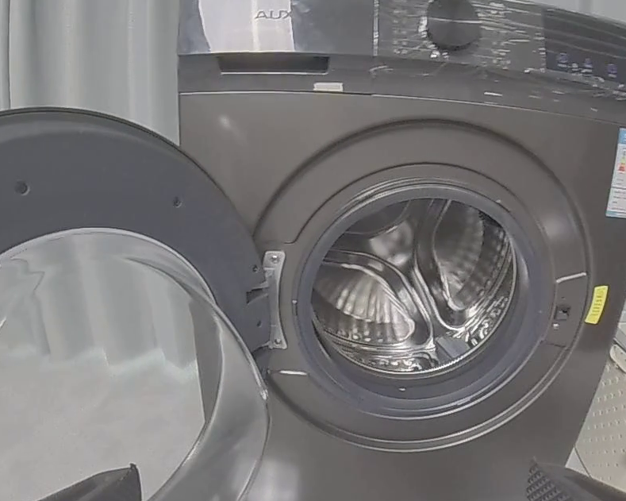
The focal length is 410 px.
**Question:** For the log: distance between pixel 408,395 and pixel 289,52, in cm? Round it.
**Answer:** 48

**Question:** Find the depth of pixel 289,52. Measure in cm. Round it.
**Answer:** 41

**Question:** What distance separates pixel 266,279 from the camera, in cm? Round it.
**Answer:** 51

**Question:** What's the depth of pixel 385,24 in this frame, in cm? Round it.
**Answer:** 40

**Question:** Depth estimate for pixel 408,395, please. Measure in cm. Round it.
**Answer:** 57

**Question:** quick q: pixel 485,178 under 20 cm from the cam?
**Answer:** no

